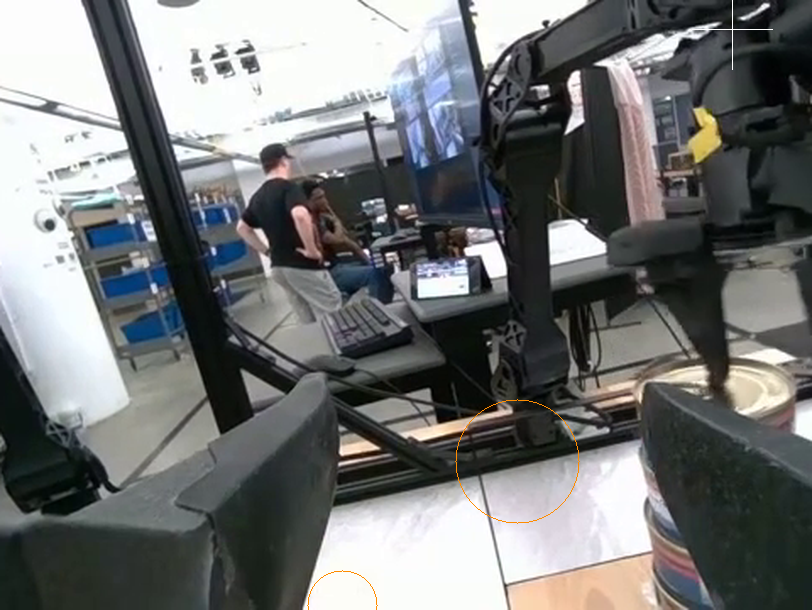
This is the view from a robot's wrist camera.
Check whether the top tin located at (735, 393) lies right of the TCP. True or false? True
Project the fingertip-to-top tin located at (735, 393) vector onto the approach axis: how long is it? 173 mm
